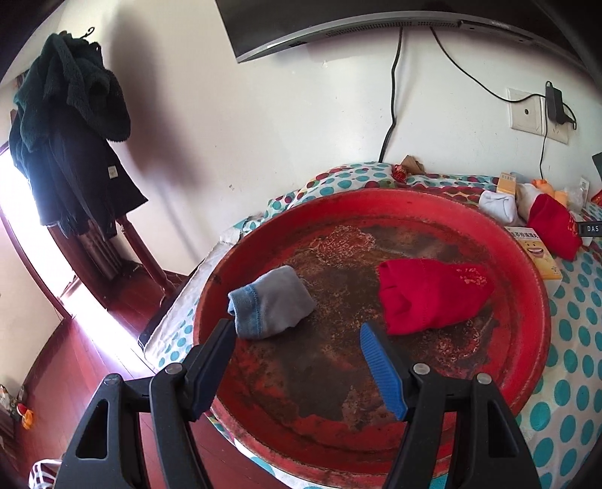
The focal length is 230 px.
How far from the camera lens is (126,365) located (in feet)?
3.181

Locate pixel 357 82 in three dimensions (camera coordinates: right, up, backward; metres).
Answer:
(0.121, 0.356, -0.355)

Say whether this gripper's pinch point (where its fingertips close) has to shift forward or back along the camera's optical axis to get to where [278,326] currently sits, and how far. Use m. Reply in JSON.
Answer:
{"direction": "forward", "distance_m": 0.058}

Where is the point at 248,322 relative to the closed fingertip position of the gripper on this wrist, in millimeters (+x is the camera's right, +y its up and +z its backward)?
(-40, -18, -52)

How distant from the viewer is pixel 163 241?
1.171m

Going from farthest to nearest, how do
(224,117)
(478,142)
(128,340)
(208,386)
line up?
(128,340)
(224,117)
(478,142)
(208,386)

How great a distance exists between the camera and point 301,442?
122 millimetres

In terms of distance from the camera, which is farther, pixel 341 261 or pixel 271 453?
pixel 341 261

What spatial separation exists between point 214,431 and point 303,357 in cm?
81.6

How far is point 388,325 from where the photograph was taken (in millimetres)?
176

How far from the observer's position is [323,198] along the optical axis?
323mm

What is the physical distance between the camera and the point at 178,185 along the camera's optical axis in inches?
31.46

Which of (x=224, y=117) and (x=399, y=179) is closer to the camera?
(x=399, y=179)

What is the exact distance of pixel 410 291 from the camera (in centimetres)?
16.4

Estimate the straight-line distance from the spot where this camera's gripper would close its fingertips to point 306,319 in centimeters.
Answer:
8.6

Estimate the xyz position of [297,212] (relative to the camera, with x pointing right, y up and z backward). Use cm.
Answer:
(0.1, 6.5, -32.1)

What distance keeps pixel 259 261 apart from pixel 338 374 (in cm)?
17.6

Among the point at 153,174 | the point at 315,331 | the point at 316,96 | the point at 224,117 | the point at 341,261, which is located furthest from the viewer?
the point at 153,174

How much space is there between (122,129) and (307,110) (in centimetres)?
59.9

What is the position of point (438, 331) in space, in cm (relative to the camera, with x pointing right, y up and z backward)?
(11.9, -6.1, -16.2)

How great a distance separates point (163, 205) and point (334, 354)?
105.3 cm

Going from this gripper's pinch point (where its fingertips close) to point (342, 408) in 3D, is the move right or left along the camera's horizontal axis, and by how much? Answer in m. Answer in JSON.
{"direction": "right", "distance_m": 0.033}

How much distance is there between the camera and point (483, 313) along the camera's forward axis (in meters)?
0.156

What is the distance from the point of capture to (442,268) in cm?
15.8

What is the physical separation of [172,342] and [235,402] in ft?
1.219

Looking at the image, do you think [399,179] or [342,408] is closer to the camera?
[342,408]

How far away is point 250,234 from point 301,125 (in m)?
0.341
